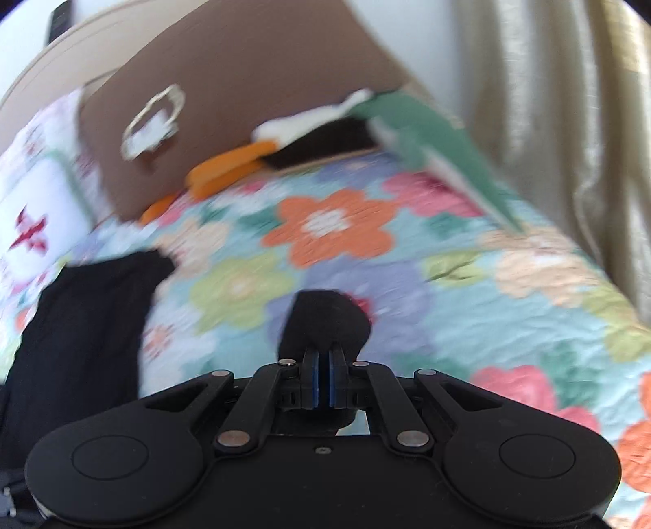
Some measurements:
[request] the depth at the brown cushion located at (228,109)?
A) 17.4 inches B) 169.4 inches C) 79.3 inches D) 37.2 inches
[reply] A
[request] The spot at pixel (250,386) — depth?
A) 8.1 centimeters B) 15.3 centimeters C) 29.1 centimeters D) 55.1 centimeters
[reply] A
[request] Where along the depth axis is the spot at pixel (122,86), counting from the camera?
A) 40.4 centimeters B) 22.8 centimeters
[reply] A
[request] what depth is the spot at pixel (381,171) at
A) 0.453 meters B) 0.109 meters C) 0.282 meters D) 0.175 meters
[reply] A
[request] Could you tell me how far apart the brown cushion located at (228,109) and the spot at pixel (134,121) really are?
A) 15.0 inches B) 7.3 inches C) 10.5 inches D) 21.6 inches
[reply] B
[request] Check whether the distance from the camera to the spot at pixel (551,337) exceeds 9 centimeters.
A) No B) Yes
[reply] B
